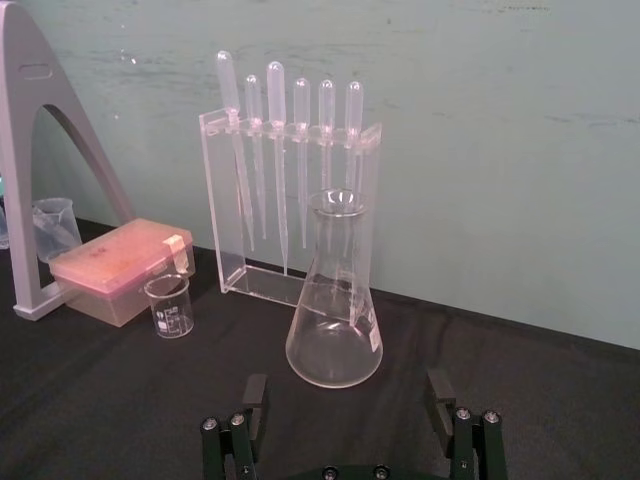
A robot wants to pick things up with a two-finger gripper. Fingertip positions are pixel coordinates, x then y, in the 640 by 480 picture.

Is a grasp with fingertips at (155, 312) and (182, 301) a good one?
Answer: No

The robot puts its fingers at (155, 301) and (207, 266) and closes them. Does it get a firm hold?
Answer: No

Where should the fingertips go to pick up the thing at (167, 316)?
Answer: [[140, 319], [204, 302]]

